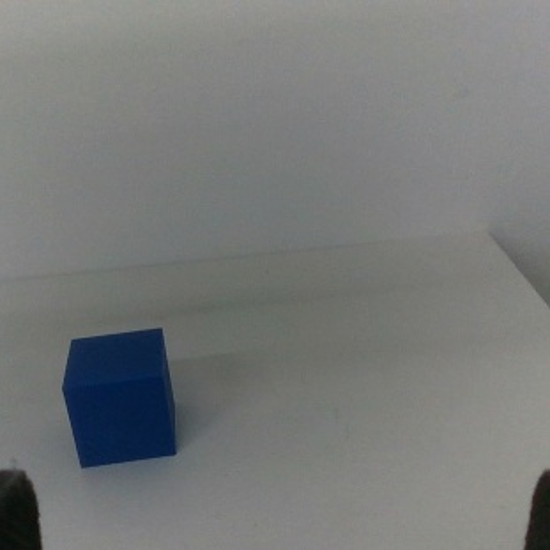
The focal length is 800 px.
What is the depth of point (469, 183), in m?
0.619
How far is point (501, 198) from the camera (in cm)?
62.6
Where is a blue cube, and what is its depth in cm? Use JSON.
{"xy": [117, 374], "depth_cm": 39.6}
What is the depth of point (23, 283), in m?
0.634
